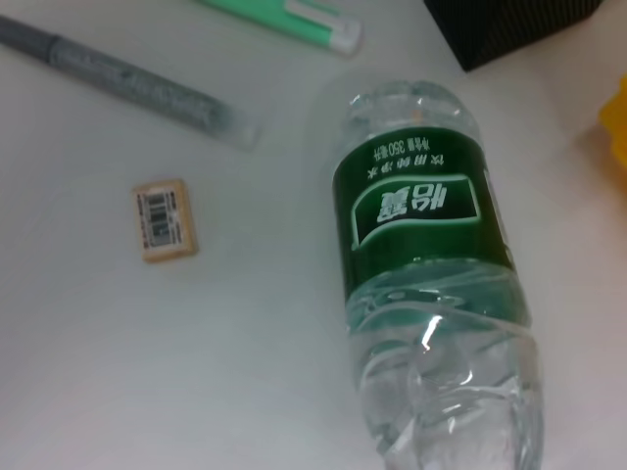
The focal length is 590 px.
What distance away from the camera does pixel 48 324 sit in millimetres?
249

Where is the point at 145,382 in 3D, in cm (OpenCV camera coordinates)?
(-7.1, 6.0, 24.4)

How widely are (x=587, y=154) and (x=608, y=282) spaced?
59mm

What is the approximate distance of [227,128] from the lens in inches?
10.65

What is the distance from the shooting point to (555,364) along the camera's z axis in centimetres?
24.9

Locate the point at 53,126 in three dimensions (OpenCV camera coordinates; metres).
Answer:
(-0.120, -0.049, 0.270)

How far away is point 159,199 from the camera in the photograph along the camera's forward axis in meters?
0.251

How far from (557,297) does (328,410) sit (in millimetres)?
109

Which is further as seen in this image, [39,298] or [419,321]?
[39,298]

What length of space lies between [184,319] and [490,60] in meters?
0.181

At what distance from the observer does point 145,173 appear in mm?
265

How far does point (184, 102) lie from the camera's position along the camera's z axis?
0.855 ft

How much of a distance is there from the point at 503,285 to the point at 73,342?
0.172 metres

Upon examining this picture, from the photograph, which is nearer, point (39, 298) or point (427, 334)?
point (427, 334)

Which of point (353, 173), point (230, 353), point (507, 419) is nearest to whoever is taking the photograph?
point (507, 419)

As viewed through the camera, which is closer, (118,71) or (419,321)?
(419,321)

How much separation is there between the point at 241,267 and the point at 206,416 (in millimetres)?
62

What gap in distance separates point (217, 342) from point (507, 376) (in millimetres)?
121

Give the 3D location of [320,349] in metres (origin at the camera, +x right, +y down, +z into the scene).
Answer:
(0.000, 0.047, 0.248)

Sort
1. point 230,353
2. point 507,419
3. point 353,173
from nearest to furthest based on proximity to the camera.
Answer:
point 507,419, point 353,173, point 230,353

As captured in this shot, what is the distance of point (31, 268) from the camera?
255 mm

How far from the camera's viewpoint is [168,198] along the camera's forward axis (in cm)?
25.2

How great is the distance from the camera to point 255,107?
273mm
